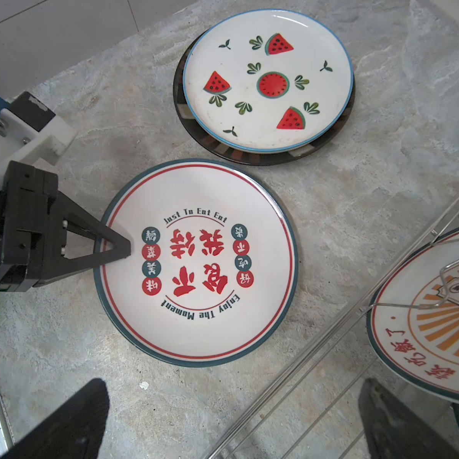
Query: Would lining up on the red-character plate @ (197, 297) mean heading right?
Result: nope
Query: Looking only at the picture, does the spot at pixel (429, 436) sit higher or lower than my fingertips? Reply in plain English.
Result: In the picture, the spot at pixel (429, 436) appears lower than the fingertips.
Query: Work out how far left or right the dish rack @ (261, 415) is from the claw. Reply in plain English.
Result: My estimate is 1.4 in to the right.
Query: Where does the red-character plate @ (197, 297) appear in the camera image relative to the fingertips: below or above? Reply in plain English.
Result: The red-character plate @ (197, 297) appears above the fingertips in the camera image.
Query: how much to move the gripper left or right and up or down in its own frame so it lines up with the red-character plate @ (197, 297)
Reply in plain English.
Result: Go 1.1 in to the left and 3.1 in down.
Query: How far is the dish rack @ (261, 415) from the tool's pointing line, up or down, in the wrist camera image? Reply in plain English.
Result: Roughly 6.1 in down.
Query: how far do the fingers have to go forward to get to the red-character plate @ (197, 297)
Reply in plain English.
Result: Approximately 6.2 in.
